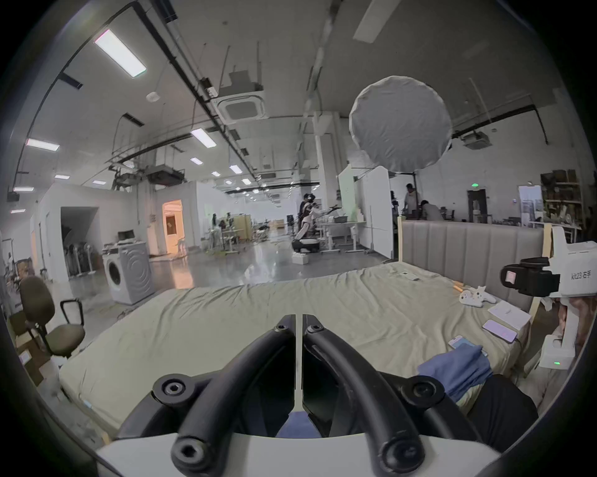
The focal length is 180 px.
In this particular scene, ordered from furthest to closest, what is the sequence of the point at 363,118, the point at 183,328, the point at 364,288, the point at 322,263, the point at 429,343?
1. the point at 322,263
2. the point at 363,118
3. the point at 364,288
4. the point at 183,328
5. the point at 429,343

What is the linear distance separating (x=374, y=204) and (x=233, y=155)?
20.902 ft

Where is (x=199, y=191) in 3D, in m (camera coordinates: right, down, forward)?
(-4.149, -2.009, 6.481)

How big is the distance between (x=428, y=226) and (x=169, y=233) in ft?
27.18

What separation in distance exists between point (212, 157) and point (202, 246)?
403.1cm

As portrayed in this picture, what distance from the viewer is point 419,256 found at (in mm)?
1107

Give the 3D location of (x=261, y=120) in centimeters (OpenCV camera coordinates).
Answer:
(-152.5, -478.2, 601.7)

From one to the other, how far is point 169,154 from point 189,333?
26.633ft

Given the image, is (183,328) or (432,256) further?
(432,256)

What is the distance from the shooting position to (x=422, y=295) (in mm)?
737

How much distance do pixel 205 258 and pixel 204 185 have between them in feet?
12.04

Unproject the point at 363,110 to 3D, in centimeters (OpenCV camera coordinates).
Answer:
(49.4, -98.8, 106.2)

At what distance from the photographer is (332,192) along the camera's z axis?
6.13 metres

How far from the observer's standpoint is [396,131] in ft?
3.52

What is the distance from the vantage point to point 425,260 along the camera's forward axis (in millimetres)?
1036

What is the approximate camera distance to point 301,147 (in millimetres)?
7178

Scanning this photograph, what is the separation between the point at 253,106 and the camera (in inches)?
110.60

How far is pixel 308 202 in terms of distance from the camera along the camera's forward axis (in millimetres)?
4567

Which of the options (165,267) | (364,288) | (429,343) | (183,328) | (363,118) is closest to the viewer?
(429,343)

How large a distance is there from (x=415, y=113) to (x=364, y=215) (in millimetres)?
3315

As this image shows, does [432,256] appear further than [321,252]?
No

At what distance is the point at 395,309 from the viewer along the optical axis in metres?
0.68

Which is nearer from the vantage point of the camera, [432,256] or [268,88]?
[432,256]
